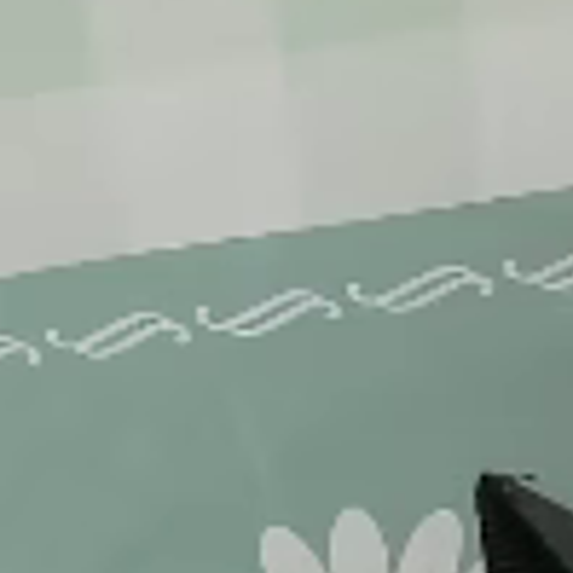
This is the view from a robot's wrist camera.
> The point at (83, 49) to the point at (60, 60), how far in centimeters? Reply in plain English.
Around 0.5 centimetres.
> How far from the camera would you say the point at (228, 222) is in centimeters? Reply in plain English.
29.9 centimetres from the camera.
> How far does the camera sit from the point at (83, 49) in centimeters? Reply in plain English.
Close to 28.7 centimetres.
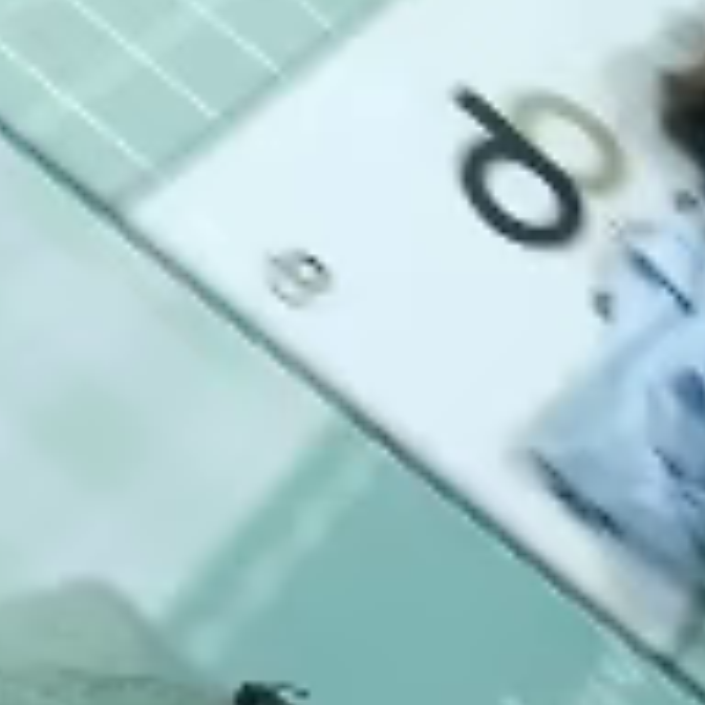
> The point at (157, 481) to the point at (561, 319), how far in centimeters? Reply in plain English.
Around 21.0 centimetres.
> How far from the camera would you say the point at (157, 297) is in centimeters? Reply in plain English.
61.7 centimetres from the camera.
> How far does the camera sit from the point at (525, 253) in centimeters? Reply in plain English.
Close to 72.4 centimetres.
